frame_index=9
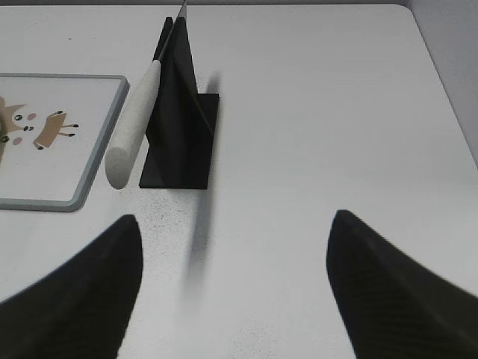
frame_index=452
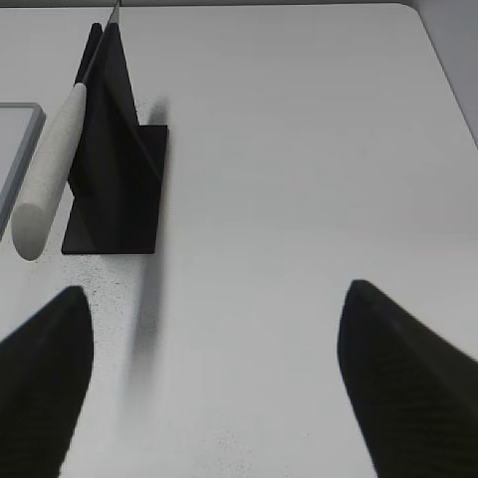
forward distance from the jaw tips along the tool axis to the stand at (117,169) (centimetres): 28
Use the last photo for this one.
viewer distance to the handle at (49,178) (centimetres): 27
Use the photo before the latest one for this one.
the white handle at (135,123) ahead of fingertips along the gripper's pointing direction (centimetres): 17
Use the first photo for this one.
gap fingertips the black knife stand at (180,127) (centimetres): 29
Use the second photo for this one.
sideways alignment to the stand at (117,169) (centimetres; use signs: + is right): -8
